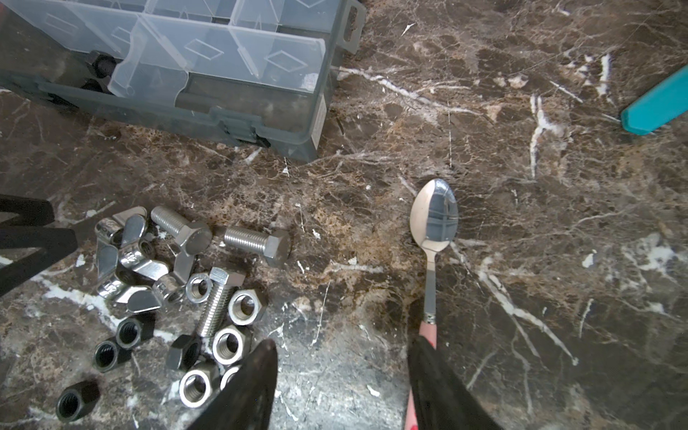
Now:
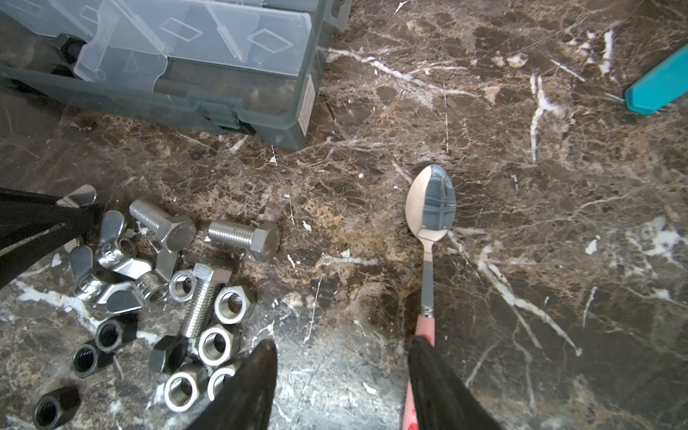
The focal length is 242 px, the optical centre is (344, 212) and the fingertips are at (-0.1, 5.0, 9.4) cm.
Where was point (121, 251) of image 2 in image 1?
[141, 252]
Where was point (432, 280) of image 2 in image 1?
[434, 288]
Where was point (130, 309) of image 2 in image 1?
[149, 308]
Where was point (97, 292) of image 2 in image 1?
[117, 292]
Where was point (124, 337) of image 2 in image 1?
[143, 335]
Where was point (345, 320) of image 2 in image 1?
[351, 324]
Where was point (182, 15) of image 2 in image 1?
[203, 36]
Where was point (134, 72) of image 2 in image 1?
[159, 86]
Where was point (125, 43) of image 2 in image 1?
[152, 60]
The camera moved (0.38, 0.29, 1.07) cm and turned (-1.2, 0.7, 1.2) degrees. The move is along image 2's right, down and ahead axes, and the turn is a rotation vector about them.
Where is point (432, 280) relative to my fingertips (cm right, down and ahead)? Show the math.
Match in image 1: (434, 288)
Lens distortion: small
Without the rotation = (434, 288) rotated by (1.2, -0.7, -1.2) degrees = (432, 280)
Shift in x = 432 − 432 = 0 px, too small to triangulate
Estimated depth ≈ 16.2 cm
Right of the camera ≈ 5.9 cm
Down from the camera ≈ 4.2 cm
From the fingertips = (right, down, depth) − fingertips = (5.9, 4.2, 16.2) − (-0.1, 5.0, 9.4) = (6.0, -0.8, 6.8) cm
If I closed now, would that point be between the fingertips? no
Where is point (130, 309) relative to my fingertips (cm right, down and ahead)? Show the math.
Match in image 1: (149, 308)
Lens distortion: small
Without the rotation = (149, 308) rotated by (1.2, -0.7, -1.2) degrees = (148, 307)
Shift in x = 148 − 130 = 18 px
Pixels from centre = 148 − 344 = -196 px
Depth = (focal length × move right − pixels from centre × move ahead) ÷ shift = (242 × 0.38 − (-196) × 1.07) ÷ 18 = (91.96 − (-209.72)) ÷ 18 = 301.68 ÷ 18 = 16.8 cm
Right of the camera ≈ -14.9 cm
Down from the camera ≈ 6.3 cm
From the fingertips = (right, down, depth) − fingertips = (-14.9, 6.3, 16.8) − (-0.1, 5.0, 9.4) = (-14.8, 1.3, 7.4) cm
If I closed now, would that point be between the fingertips? no
